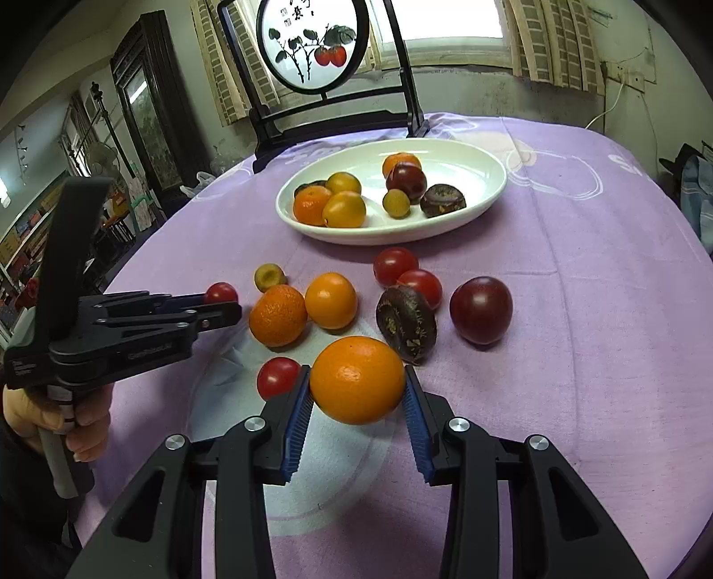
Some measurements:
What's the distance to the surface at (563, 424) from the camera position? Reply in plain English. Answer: The estimated depth of the surface at (563, 424) from the camera is 106mm.
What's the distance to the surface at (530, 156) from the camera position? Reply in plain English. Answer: The estimated depth of the surface at (530, 156) from the camera is 293mm.
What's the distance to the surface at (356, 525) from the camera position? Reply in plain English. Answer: The estimated depth of the surface at (356, 525) from the camera is 103mm.
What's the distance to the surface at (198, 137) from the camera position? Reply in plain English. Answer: The estimated depth of the surface at (198, 137) from the camera is 1217mm.
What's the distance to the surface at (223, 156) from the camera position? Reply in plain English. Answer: The estimated depth of the surface at (223, 156) from the camera is 1355mm.
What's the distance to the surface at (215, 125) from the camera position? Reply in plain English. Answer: The estimated depth of the surface at (215, 125) from the camera is 1195mm.
